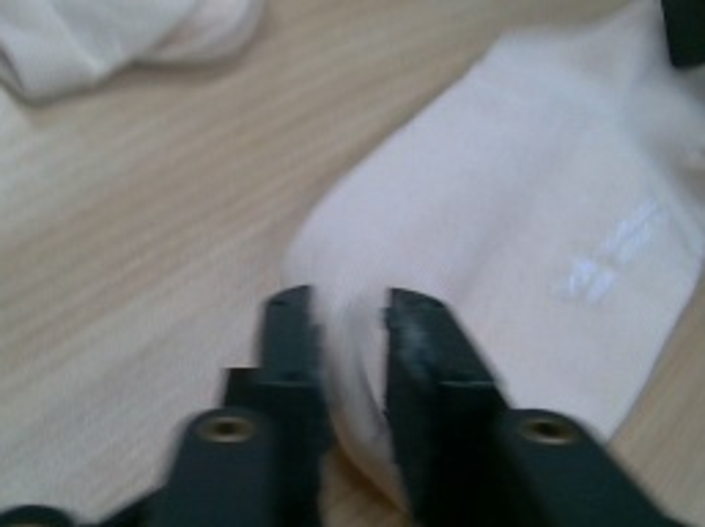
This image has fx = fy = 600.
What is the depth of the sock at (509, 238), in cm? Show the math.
Physical size ≈ 9.4 cm
Opposite edges: (408, 125), (640, 385)
Size in the image = √((640 − 408)² + (385 − 125)²) = 348 px
Depth = focal length × physical size ÷ size in the image = 600 × 9.4 ÷ 348 = 16.2 cm
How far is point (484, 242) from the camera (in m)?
0.15
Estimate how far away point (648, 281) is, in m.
0.16
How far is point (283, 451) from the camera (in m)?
0.08
